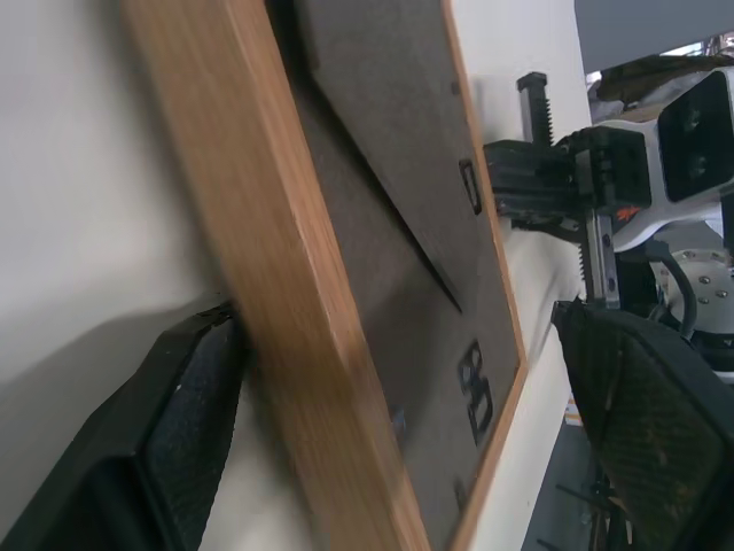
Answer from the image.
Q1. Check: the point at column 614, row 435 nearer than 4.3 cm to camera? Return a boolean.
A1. false

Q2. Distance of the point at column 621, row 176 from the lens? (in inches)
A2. approx. 8.3 in

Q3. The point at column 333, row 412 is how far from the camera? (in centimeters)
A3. approx. 8.3 cm

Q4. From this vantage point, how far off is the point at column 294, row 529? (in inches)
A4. approx. 4.3 in

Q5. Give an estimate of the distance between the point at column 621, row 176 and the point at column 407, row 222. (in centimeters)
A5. approx. 15.6 cm

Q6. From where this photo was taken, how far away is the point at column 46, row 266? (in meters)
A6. approx. 0.072 m

